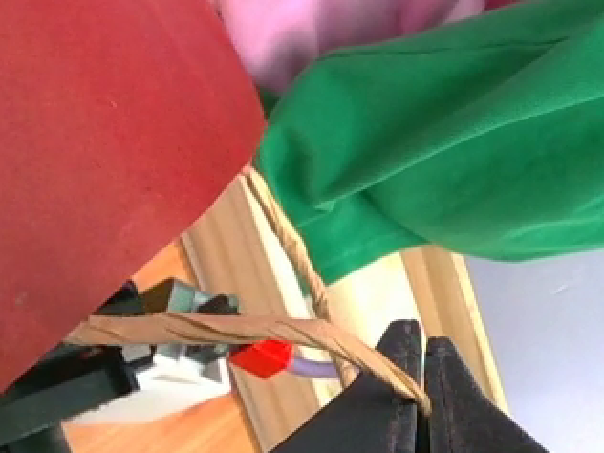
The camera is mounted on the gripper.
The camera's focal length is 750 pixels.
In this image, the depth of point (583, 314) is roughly 59.6 cm.
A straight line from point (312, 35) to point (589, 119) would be 15.6 cm long.
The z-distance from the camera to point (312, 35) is 41.6 cm.
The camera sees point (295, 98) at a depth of 37.4 cm.
